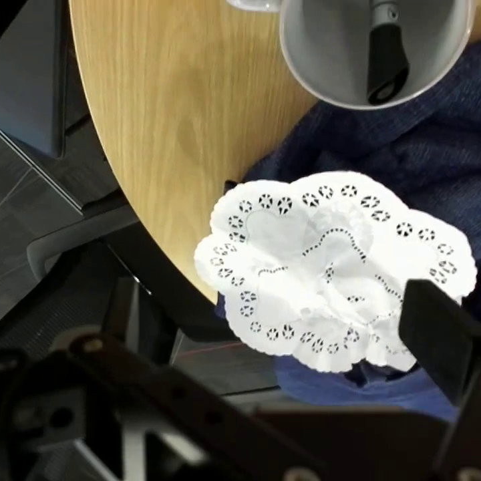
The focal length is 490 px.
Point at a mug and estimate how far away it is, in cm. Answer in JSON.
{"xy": [325, 51], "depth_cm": 29.5}
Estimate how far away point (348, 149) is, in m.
0.41
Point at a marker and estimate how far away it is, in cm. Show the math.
Pixel: (387, 63)
Endpoints: (368, 52), (405, 53)
Span in the image = sqrt((405 - 368)^2 + (53 - 52)^2) = 37 px
Physical span ≈ 1.9 cm
Depth = focal length * physical span / span in the image = 490 * 1.9 / 37 = 25.2 cm
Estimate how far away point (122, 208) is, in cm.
81.9
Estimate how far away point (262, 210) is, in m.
0.41
